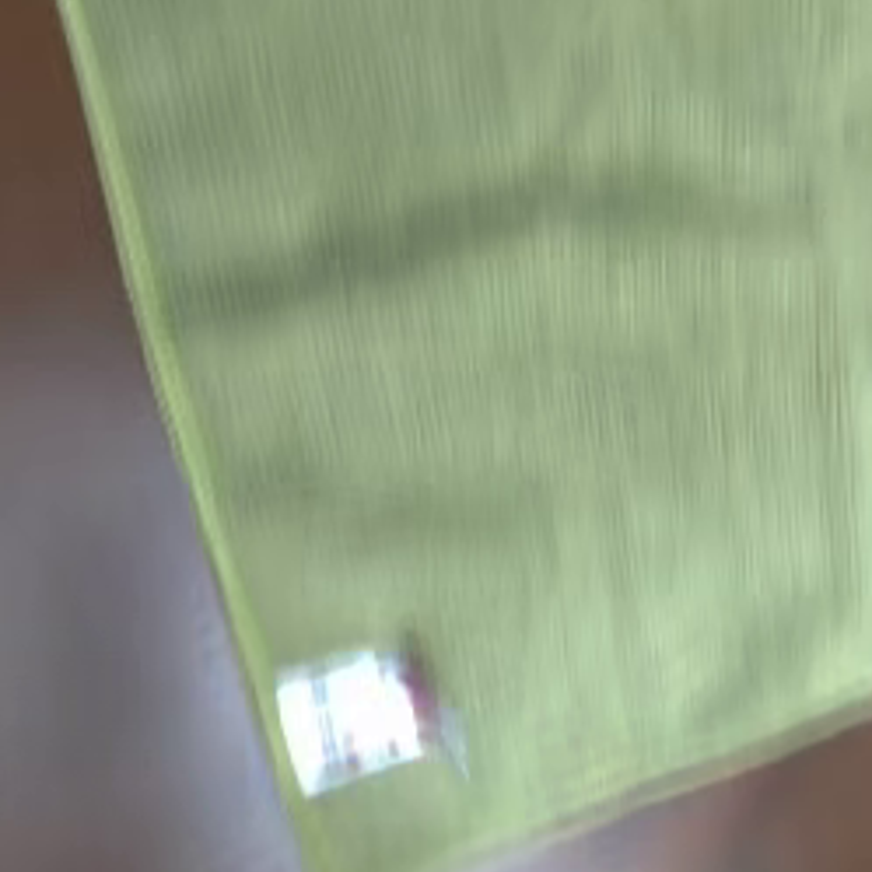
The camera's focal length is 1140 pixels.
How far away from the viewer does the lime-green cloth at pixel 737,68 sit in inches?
Approximately 9.0 inches
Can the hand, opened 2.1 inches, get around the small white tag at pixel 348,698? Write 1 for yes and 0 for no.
1
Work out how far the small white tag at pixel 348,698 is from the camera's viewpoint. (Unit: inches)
Approximately 9.6 inches
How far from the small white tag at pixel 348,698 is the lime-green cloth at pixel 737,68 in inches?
Approximately 6.1 inches
